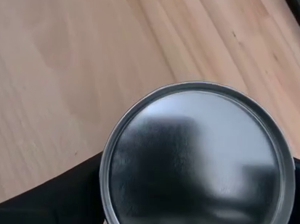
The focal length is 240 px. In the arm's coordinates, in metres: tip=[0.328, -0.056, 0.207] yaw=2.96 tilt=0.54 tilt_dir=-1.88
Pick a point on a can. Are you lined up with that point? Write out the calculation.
Can: at (198, 165)
Spot straight below the gripper: (192, 157)
Error right in the image: about -0.003 m
Error up in the image: about -0.003 m
Image right, in the arm's axes = (cos(yaw), sin(yaw)) = (cos(2.96), sin(2.96)) = (-0.984, 0.181)
Image up, in the arm's axes = (-sin(yaw), cos(yaw)) = (-0.181, -0.984)
Move = error right * image right + error up * image up = -0.003 * (-0.984, 0.181) + (-0.003) * (-0.181, -0.984) = (0.003, 0.002) m
New position = tip + move = (0.328, -0.056) + (0.003, 0.002) = (0.331, -0.054) m
Length of the move = sqrt(0.003^2 + 0.002^2) = 0.004 m
Lined up (within 0.02 m)? 0.004 < 0.02, so yes
